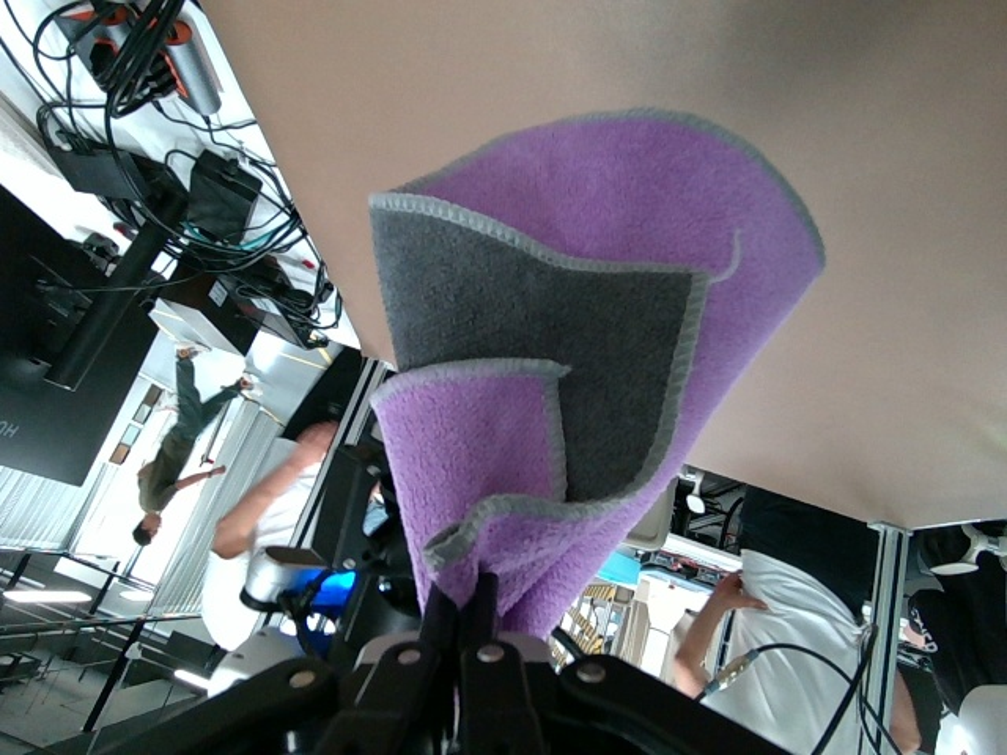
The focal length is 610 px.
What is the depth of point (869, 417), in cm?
78.8
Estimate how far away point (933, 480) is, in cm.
89.8
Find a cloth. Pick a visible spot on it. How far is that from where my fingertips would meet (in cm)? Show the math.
Where the fingertips would meet: at (467, 601), depth ≈ 16.4 cm
Cloth: at (586, 279), depth ≈ 16.9 cm
Ahead = object depth − fingertip depth = 16.9 − 16.4 = 0.5 cm
Right of the fingertips ≈ 3.3 cm
Down from the fingertips ≈ -8.8 cm
Total distance = √(ahead² + right² + down²) = √(0.5² + 3.3² + (-8.8)²) = 9.4 cm
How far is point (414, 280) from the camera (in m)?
0.173
